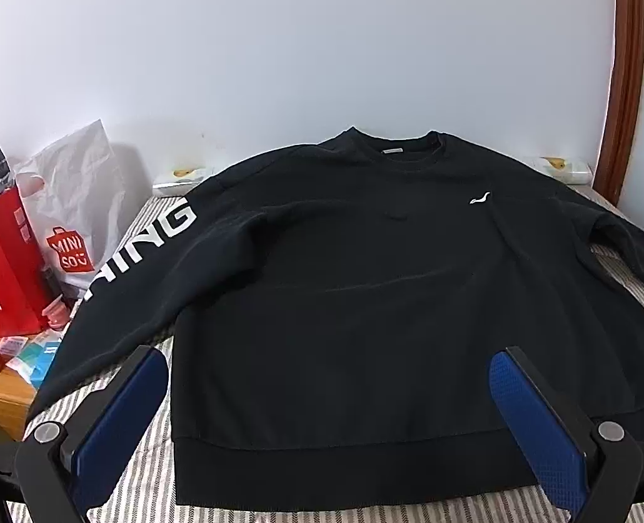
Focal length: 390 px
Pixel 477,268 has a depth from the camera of 44 centimetres.
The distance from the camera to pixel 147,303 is 44 centimetres.
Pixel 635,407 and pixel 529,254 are 25 centimetres apart.
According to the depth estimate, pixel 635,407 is 26 centimetres from the camera.
